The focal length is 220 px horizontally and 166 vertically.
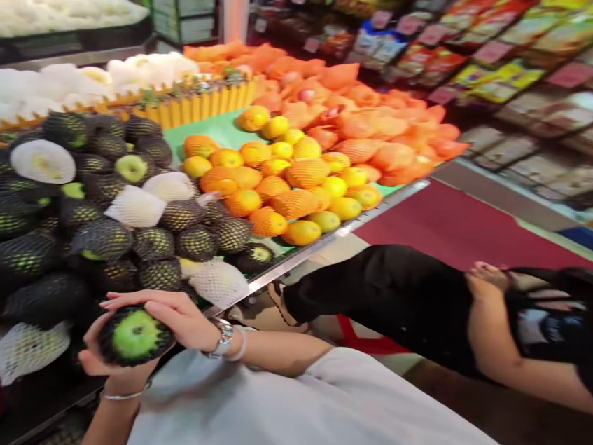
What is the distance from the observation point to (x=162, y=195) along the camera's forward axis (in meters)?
0.392

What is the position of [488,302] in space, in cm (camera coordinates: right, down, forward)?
(51.8, 31.0, 84.7)

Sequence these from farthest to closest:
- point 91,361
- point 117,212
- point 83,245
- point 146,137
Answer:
1. point 146,137
2. point 117,212
3. point 83,245
4. point 91,361

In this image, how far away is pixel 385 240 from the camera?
191.1cm

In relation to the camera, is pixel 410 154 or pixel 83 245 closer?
pixel 83 245

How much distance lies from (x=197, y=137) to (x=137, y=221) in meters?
0.358

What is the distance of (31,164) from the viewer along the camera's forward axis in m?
0.267

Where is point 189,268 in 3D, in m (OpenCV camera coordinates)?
(-0.208, 0.123, 0.397)

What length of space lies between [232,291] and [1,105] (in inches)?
37.22

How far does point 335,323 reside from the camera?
1.416 meters

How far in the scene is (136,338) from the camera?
0.173m

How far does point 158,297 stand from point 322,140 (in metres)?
0.794

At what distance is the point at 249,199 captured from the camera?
53.5 cm

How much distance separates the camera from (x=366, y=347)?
1.328 m

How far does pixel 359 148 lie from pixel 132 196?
66.5 centimetres

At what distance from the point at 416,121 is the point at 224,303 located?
3.104ft

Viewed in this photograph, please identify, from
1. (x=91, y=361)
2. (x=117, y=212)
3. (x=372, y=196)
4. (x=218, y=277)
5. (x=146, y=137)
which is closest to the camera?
(x=91, y=361)

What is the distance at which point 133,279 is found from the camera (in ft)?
0.959

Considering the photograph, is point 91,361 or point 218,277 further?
point 218,277

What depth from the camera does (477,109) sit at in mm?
2468

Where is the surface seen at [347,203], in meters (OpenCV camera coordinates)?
(0.113, -0.062, 0.629)

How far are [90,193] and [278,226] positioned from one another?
1.330 feet
